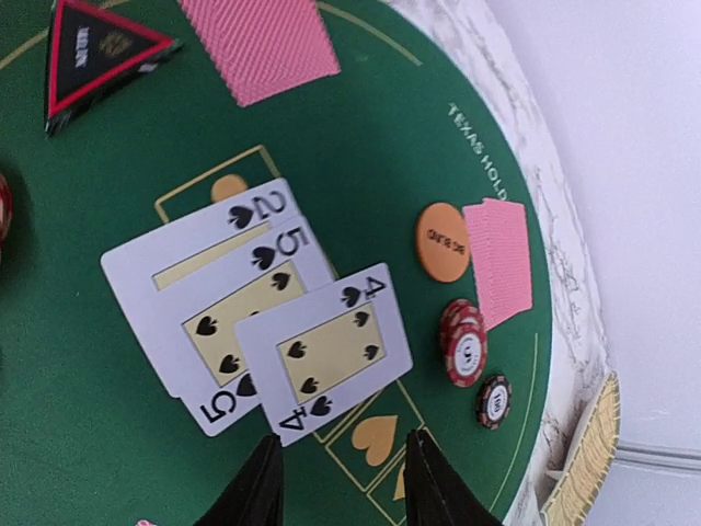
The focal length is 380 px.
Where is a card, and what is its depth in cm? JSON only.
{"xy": [322, 351], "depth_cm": 17.4}
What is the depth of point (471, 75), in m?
0.28
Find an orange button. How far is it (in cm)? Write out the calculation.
Location: (441, 229)
Edges: (443, 203), (443, 282)
Size in pixels = 282 - 203 = 79 px
True size ≈ 4.9 cm
Distance from the camera = focal length · true size / size in pixels = 380 · 4.9 / 79 = 23.6 cm
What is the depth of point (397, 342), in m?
0.20
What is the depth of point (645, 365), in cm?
40.0
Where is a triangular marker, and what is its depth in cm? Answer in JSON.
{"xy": [99, 52], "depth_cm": 11.4}
